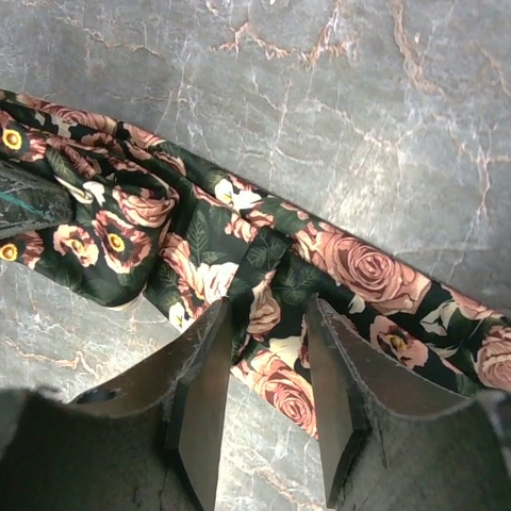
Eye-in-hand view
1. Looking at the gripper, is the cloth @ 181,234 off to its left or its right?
Left.
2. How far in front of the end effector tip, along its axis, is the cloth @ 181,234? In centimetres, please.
3.1 centimetres.
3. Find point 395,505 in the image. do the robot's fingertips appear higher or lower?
Higher.
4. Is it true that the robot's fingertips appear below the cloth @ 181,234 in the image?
Yes.
